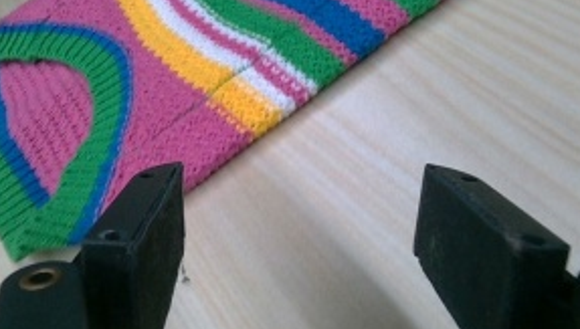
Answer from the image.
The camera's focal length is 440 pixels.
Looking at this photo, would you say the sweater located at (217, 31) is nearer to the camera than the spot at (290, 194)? No
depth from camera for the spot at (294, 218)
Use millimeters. 155 millimeters
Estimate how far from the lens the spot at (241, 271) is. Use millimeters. 149 millimeters
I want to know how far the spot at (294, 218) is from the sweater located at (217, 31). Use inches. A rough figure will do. 4 inches
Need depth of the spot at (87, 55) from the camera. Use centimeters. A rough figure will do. 20 centimeters
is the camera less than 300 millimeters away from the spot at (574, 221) Yes
